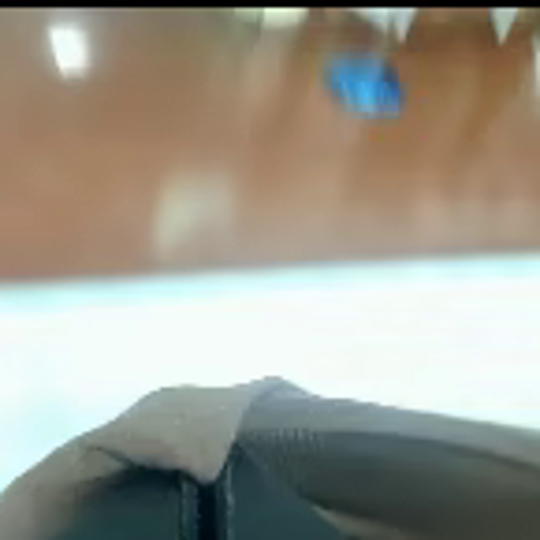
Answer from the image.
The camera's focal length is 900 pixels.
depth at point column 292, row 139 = 103.1 cm
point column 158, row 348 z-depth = 78.7 cm
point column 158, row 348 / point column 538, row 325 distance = 38.8 cm
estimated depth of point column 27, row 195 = 87.8 cm
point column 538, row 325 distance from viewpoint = 91.1 cm
